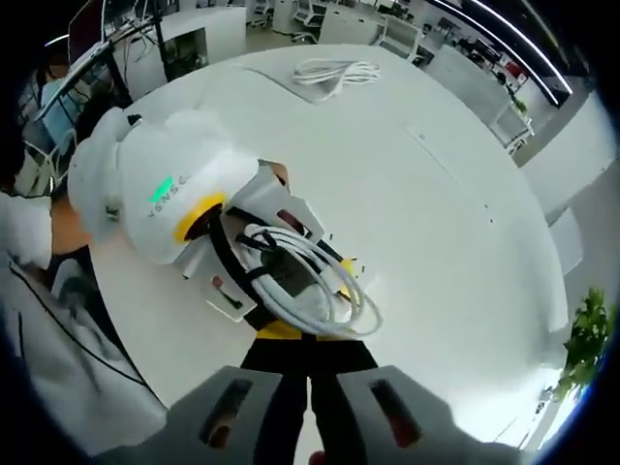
the surface at column 290, row 100 to the surface at column 461, row 99 straight line (centimeters) = 98.4
the wide white desk at column 426, row 223 to the surface at column 258, row 393 straight line (centimeters) = 29.0
the surface at column 232, row 83 to the surface at column 451, row 297 straight line (centimeters) = 54.0
the surface at column 360, row 80 to the surface at column 205, row 289 straight line (centimeters) = 50.8
depth reading for the wide white desk at column 426, row 223 (centimeters) = 26.0
proximity winner the surface at column 205, row 289 vs the surface at column 232, row 83 = surface at column 205, row 289
lens-to-surface at column 258, row 393 distance (centimeters) = 4.6
larger camera distance the surface at column 461, row 99 or the surface at column 290, row 100 = surface at column 461, row 99
